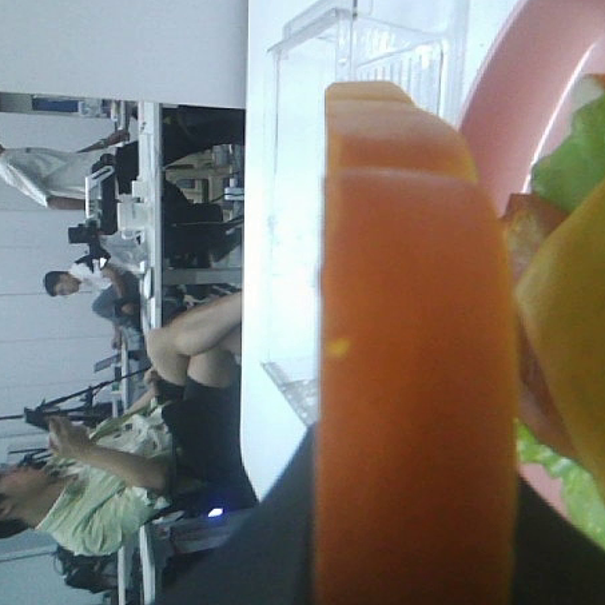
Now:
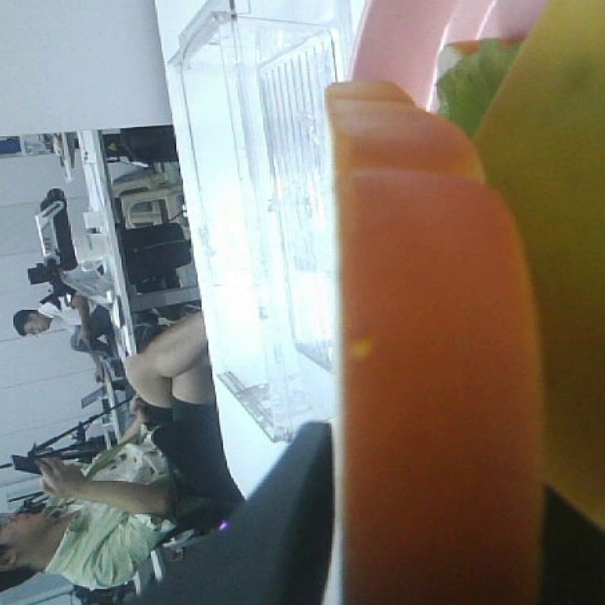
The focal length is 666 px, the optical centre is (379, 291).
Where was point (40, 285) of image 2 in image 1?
[78, 245]
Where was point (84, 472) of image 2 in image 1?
[89, 435]
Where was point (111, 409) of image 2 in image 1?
[122, 377]
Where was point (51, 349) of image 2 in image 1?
[75, 310]
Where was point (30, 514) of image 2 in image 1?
[30, 469]
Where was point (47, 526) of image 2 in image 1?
[45, 484]
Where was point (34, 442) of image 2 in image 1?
[43, 399]
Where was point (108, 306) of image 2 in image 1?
[140, 276]
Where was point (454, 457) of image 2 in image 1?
moved
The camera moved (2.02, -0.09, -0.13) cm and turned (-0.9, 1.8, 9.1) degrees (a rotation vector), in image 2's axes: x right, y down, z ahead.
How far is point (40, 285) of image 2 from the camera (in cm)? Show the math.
In image 1: (78, 245)
Lens distortion: small
Corrected for the turn = (78, 245) rotated by (0.9, -1.8, -9.1) degrees = (48, 284)
Disparity in x = 48 - 40 = 8 px, too small to triangulate
Estimated depth ≈ 245.5 cm
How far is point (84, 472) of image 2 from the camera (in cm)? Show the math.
In image 1: (89, 435)
Lens distortion: small
Corrected for the turn = (89, 435) rotated by (0.9, -1.8, -9.1) degrees = (91, 472)
Disparity in x = 91 - 84 = 7 px, too small to triangulate
Estimated depth ≈ 202.6 cm
